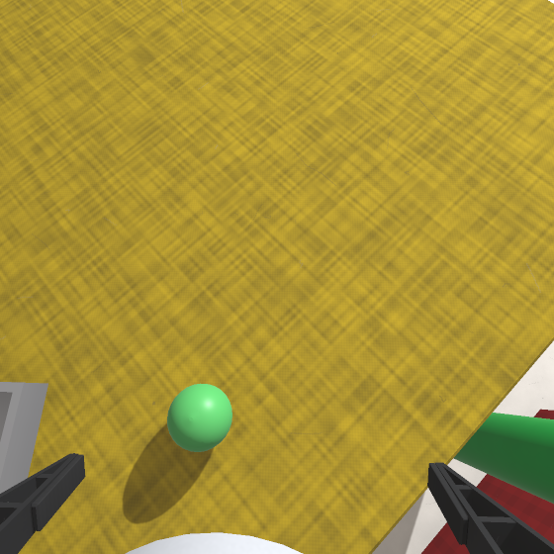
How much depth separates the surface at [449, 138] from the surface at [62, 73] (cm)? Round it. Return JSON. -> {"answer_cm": 5}
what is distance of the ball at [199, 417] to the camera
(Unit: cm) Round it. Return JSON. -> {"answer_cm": 18}
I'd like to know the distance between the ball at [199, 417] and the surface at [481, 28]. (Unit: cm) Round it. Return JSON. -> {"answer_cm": 36}
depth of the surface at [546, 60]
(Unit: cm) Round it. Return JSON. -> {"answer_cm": 27}
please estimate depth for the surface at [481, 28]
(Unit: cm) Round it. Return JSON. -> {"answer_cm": 29}
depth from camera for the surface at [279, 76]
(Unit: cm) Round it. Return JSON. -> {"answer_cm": 29}
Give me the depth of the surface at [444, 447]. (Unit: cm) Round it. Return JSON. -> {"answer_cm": 20}
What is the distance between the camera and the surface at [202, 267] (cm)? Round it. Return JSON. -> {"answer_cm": 24}
